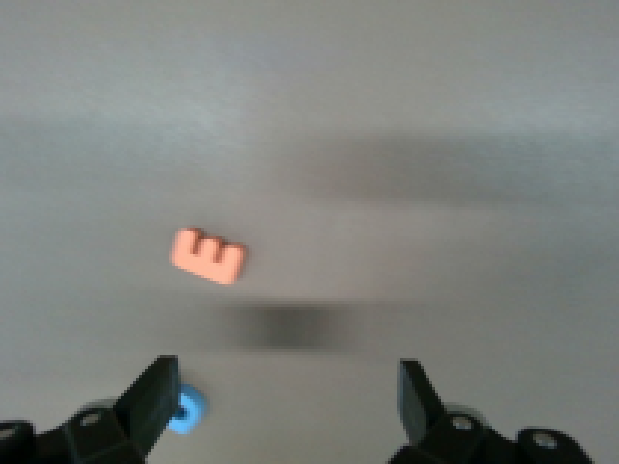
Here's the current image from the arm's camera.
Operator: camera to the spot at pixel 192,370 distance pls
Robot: About 209mm
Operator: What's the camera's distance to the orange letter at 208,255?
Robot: About 184mm
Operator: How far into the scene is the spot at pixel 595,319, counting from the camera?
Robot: About 191mm
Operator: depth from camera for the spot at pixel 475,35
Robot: About 163mm
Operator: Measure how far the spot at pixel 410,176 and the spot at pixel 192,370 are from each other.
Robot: About 157mm
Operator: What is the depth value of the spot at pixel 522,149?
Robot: About 173mm
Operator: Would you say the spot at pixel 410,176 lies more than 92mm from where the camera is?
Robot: Yes
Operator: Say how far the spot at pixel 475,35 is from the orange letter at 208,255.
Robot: About 158mm
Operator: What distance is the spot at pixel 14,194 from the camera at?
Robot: About 190mm
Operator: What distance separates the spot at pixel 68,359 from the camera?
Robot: About 211mm
